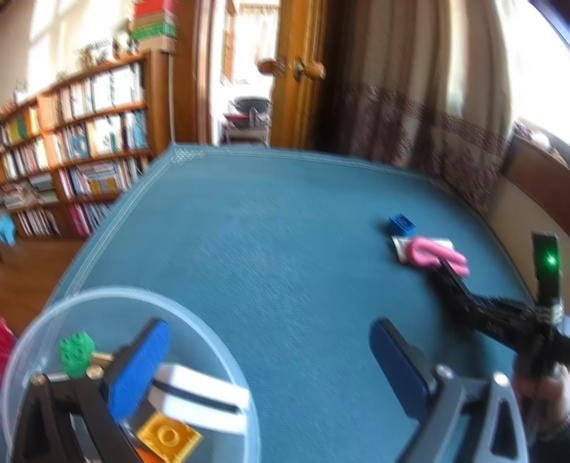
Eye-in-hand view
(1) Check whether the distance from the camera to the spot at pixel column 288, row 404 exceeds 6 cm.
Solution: Yes
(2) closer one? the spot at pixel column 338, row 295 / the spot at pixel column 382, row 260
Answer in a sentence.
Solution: The spot at pixel column 338, row 295 is in front.
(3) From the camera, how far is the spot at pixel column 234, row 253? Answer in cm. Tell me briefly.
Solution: Looks like 26.7 cm.
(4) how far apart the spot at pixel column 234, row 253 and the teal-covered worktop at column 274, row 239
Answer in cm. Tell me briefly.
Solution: Roughly 5.4 cm in a straight line.
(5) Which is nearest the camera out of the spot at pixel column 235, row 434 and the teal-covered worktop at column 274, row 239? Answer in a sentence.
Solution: The spot at pixel column 235, row 434 is closer to the camera.
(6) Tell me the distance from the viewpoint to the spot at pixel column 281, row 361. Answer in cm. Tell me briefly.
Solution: Roughly 17.4 cm from the viewpoint.
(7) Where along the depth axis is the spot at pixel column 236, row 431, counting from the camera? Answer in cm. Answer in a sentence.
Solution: It's about 8.6 cm away.
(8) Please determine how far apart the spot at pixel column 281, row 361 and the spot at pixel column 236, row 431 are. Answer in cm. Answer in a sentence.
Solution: The distance is about 9.0 cm.
